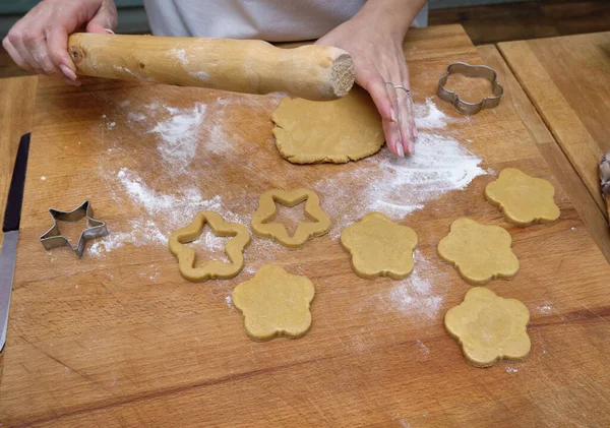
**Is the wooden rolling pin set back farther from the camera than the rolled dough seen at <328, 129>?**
No

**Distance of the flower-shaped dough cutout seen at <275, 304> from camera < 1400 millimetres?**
Yes

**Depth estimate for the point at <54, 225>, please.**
831 millimetres

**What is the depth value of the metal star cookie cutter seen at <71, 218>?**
854 millimetres

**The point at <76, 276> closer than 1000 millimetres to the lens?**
Yes

